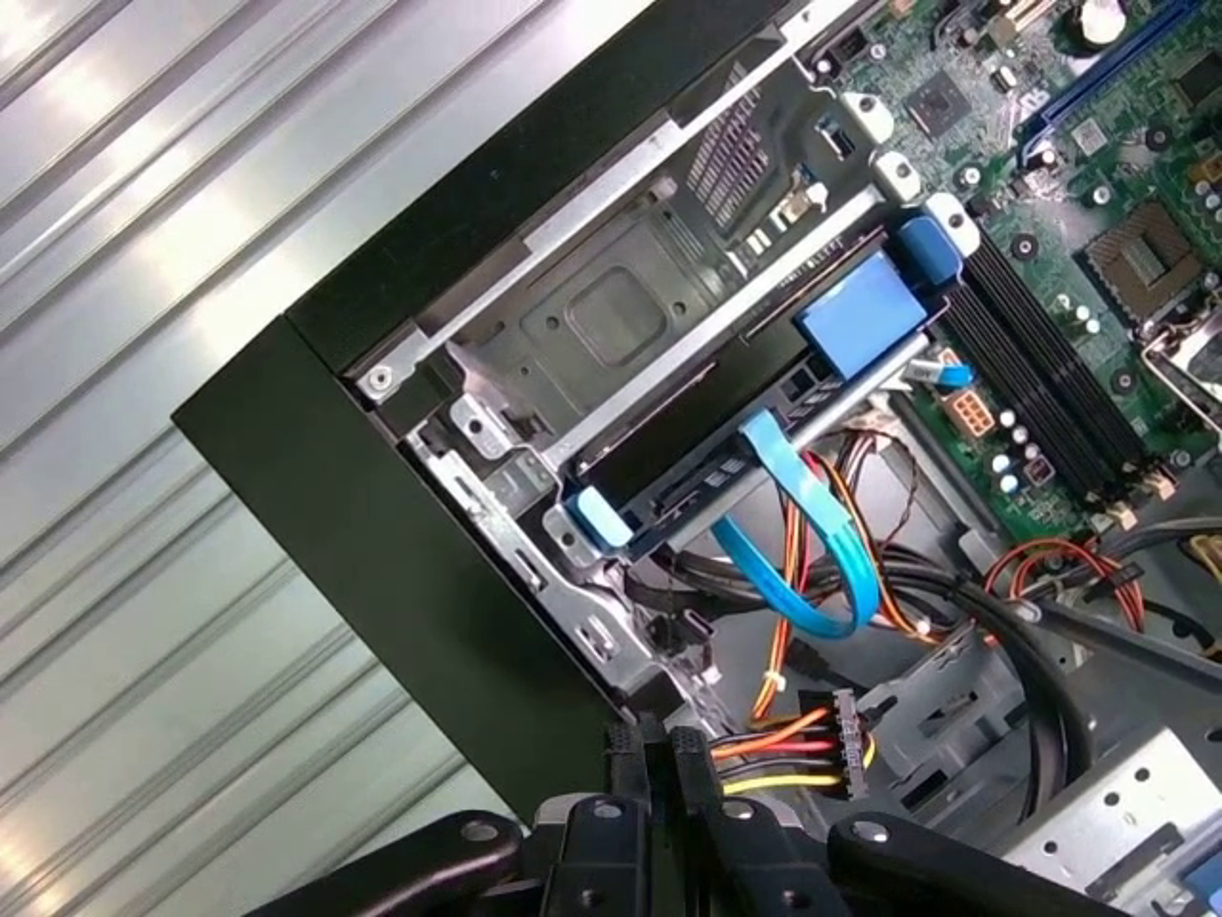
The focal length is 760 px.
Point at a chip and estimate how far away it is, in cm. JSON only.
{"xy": [936, 106], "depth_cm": 32.9}
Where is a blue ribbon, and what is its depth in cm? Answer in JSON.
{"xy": [778, 457], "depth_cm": 18.4}
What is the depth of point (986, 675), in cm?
30.2
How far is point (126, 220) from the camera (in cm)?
33.9
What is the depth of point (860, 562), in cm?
18.4
